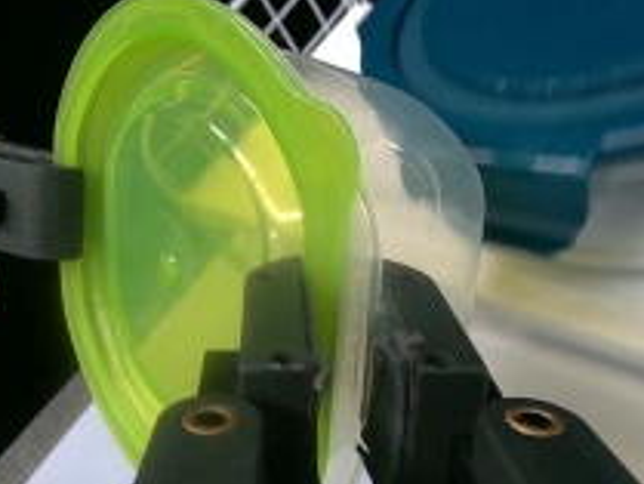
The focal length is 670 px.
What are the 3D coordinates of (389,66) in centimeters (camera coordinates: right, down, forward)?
(2.0, -5.3, 20.8)

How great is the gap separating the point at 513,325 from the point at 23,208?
0.33 meters

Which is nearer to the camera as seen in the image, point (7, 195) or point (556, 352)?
point (7, 195)

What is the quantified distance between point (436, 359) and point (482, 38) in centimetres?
13.9

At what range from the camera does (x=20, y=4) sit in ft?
3.40

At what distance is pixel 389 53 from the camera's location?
213mm

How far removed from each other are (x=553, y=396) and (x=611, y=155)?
267 millimetres

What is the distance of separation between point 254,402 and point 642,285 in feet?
1.25

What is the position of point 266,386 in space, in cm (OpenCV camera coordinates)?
(-0.7, 1.7, 7.6)

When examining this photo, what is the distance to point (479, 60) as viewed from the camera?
0.19 m

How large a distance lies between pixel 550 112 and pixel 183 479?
0.435 ft

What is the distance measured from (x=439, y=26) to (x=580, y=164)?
0.08 metres

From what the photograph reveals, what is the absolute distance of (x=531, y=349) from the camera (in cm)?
41.0

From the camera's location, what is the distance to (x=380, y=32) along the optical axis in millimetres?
224

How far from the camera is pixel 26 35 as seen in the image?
3.430ft

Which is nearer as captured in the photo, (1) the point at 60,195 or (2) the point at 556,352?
(1) the point at 60,195

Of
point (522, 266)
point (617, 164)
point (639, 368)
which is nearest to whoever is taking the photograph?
point (617, 164)

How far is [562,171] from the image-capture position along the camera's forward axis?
5.96 inches

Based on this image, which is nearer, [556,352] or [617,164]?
[617,164]

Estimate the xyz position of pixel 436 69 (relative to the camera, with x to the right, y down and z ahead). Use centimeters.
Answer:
(3.2, -4.9, 19.7)

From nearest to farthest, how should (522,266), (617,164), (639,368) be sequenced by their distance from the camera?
(617,164)
(639,368)
(522,266)

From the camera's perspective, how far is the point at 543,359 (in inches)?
15.82

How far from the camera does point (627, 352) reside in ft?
1.25
